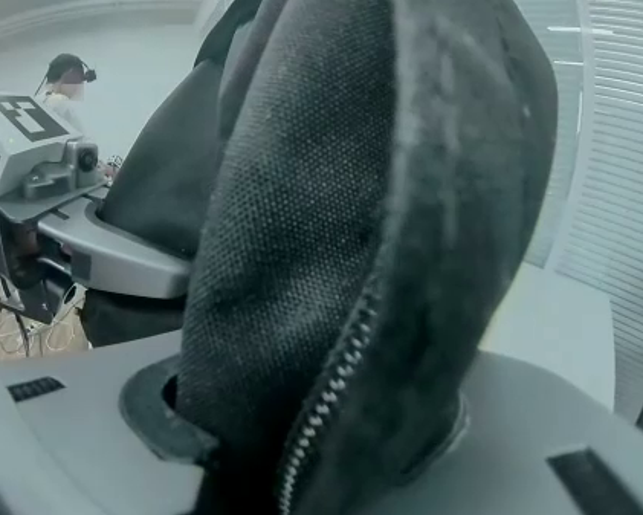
For point (139, 121) and point (106, 229), whose distance to the camera is larger? Answer in JSON.
=> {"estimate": "point (139, 121)"}
Let me check the distance from point (119, 46) to point (90, 272). I need it in meters. Answer in JSON.
=> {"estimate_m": 3.35}
What distance separates point (124, 95) from the camera? I need it in meters. Answer in JSON.
=> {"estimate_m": 1.62}
By what amount is point (100, 68) deeper than point (90, 272)? I need it in meters. Answer in JSON.
=> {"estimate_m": 1.21}
How far into the scene is point (119, 46), counting from the camera? I need it in meters. Answer in JSON.
=> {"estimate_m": 1.30}
Tell me the distance from the viewpoint to point (190, 54). I need it in meters. Answer in JSON.
=> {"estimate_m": 1.83}
